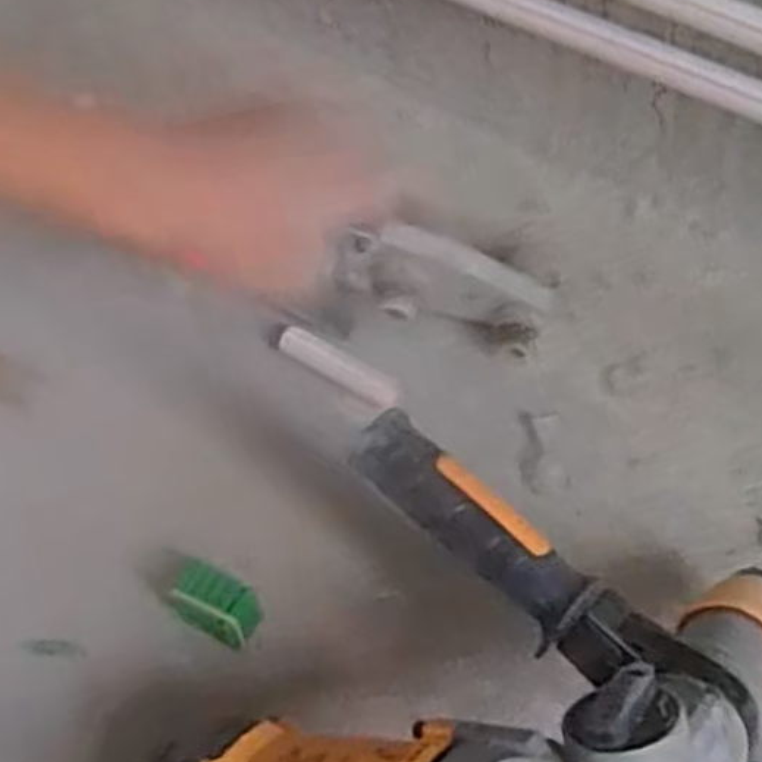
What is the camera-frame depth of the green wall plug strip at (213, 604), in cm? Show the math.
Opposite edges: (170, 577), (258, 628)
True size across the view ~ 5.7 cm
Size in pixels = sqrt((258 - 170)**2 + (628 - 577)**2) = 102 px
Focal length ~ 1090 px
Distance = focal length * true size / size in pixels = 1090 * 5.7 / 102 = 60.9 cm
